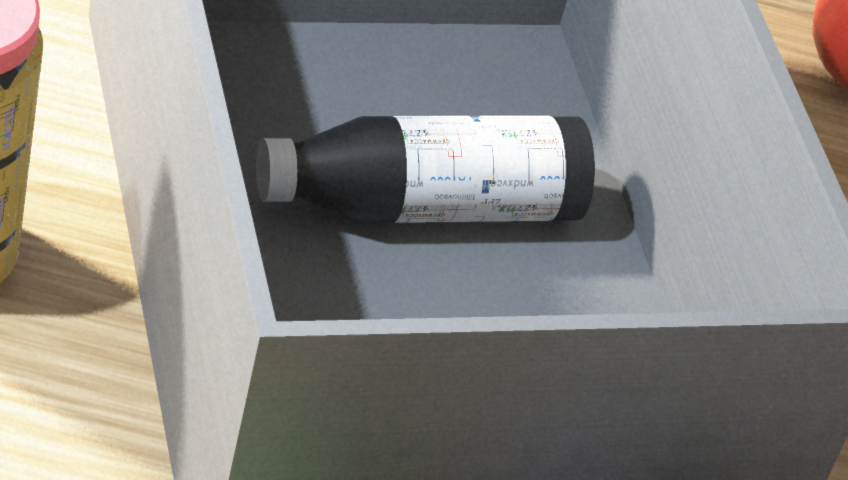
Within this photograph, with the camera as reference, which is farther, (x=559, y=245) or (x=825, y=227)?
(x=559, y=245)

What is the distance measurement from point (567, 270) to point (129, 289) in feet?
0.703

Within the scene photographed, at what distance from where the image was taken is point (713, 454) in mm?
1064

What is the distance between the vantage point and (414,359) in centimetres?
98.1

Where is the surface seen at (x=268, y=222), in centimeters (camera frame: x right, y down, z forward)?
(-7.4, -0.8, 123.9)

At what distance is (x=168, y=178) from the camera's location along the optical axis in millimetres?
1121

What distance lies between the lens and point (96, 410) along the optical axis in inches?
44.82

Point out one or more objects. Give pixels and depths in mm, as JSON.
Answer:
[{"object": "bottle", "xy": [437, 169], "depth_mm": 1224}]

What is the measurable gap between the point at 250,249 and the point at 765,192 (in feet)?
0.861

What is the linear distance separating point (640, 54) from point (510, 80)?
9.6 cm

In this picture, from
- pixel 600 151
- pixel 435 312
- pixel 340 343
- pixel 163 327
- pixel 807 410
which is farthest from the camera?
pixel 600 151

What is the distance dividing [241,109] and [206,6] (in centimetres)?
6.8

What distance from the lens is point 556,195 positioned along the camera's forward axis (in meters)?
1.245

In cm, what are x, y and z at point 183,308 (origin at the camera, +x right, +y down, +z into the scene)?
(-10.1, 2.9, 109.3)

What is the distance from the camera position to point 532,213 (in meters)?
1.251

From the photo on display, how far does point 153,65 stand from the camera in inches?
45.36

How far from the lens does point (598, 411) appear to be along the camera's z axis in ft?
3.373

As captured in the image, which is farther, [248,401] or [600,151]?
[600,151]
